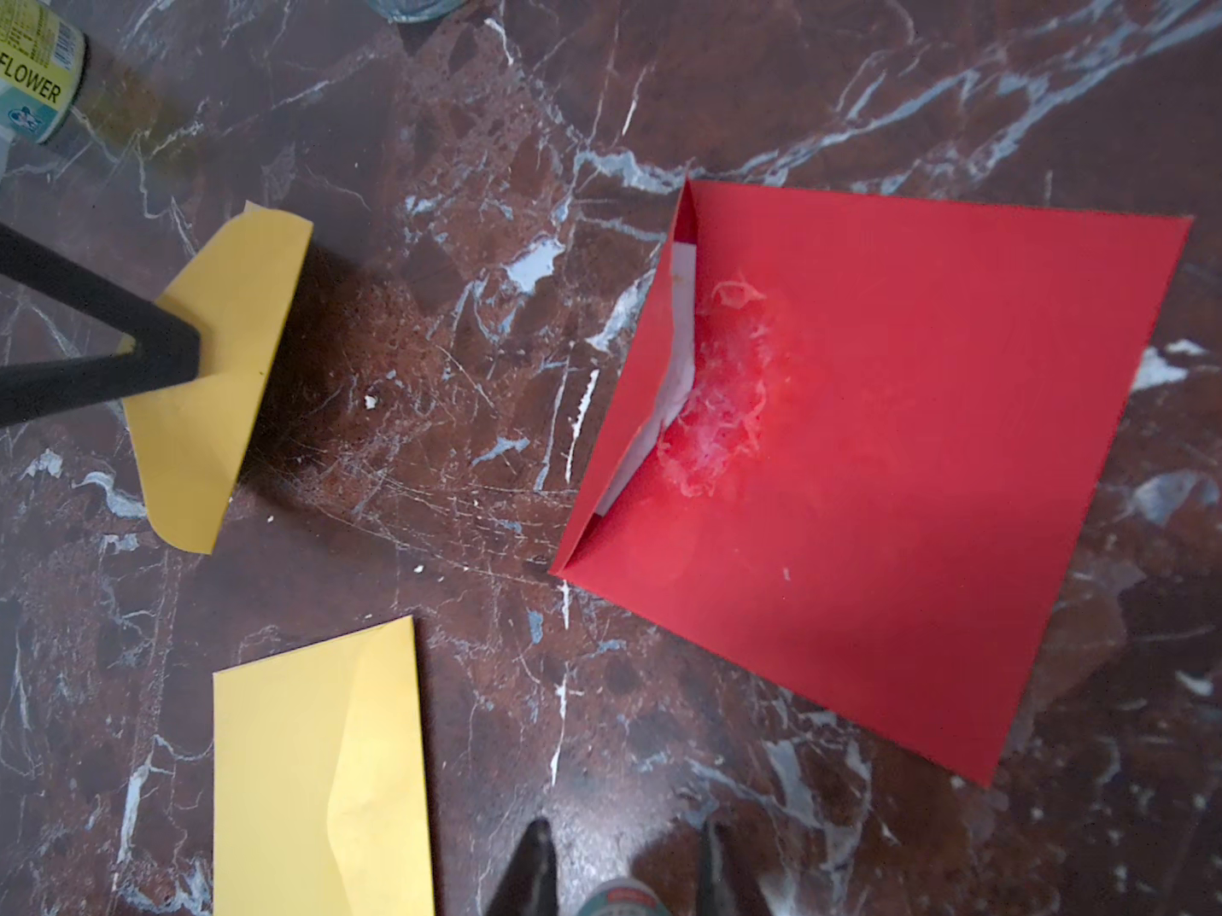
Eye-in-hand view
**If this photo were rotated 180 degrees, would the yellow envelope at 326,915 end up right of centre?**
Yes

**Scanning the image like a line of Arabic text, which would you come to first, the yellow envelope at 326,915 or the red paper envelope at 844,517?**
The red paper envelope

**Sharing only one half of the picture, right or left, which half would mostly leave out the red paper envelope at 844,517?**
Left

